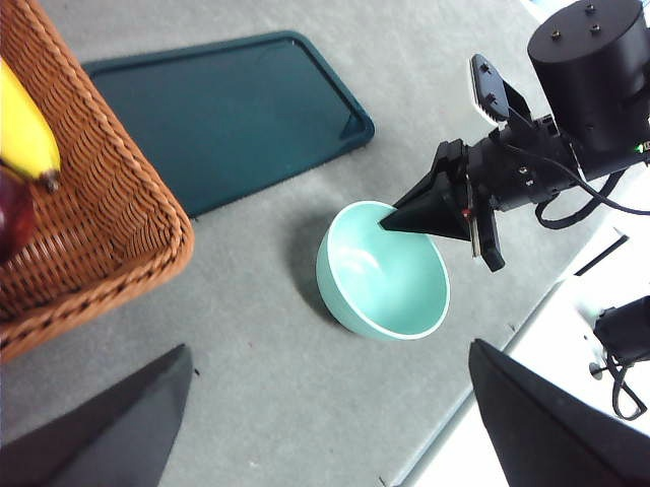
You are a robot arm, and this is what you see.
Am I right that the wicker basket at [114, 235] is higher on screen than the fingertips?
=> yes
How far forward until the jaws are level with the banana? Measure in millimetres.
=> 189
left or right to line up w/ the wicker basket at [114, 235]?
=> left
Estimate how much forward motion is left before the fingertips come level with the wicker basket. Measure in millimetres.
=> 202
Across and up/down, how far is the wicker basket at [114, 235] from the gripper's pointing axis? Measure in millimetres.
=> left by 154, then down by 37
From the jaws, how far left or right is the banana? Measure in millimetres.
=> left by 192
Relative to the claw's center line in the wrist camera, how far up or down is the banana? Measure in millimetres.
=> up by 29
